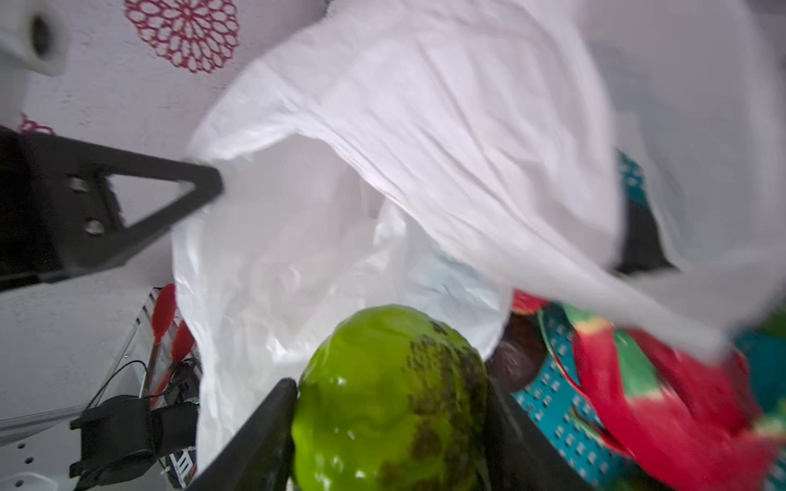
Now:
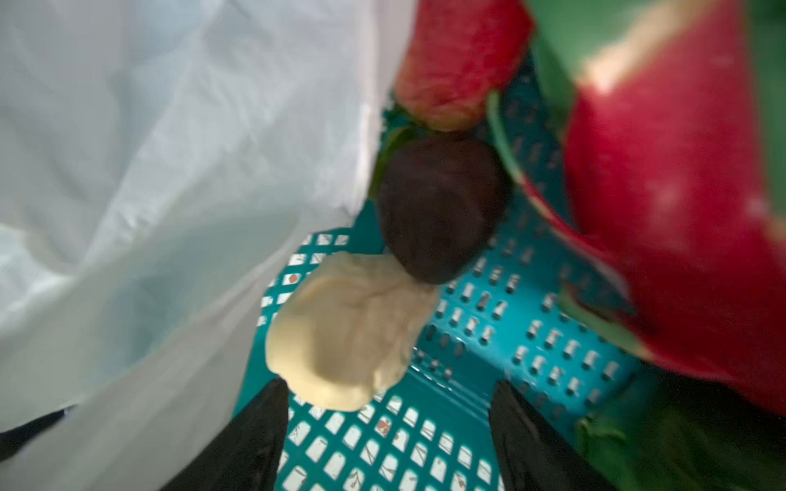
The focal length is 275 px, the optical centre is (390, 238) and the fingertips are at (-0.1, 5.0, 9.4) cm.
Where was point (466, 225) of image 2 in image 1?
[529, 366]
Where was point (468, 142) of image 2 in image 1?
[529, 327]
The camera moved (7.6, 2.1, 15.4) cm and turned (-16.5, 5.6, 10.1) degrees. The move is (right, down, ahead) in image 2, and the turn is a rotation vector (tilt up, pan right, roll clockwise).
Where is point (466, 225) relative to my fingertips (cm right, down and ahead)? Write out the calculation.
Match in image 1: (529, 366)
Lens distortion: small, but non-square pixels can throw off triangulation
Depth ≈ 9.7 cm
Right of the camera = (x - centre x) * depth / focal length = (466 - 390) * 9.7 / 275 = 2.7 cm
Down from the camera = (y - centre y) * depth / focal length = (225 - 238) * 9.7 / 275 = -0.5 cm
From the fingertips = (right, down, depth) - fingertips = (2.7, -0.5, 9.7) - (-0.1, 5.0, 9.4) = (2.8, -5.5, 0.3) cm
Between the fingers? no
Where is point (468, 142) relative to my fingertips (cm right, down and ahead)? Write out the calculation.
Match in image 1: (529, 327)
Lens distortion: small, but non-square pixels can throw off triangulation
Depth ≈ 10.6 cm
Right of the camera ≈ 3.0 cm
Down from the camera ≈ -3.5 cm
From the fingertips = (right, down, depth) - fingertips = (3.0, -3.5, 10.6) - (-0.1, 5.0, 9.4) = (3.1, -8.5, 1.2) cm
Between the fingers? no
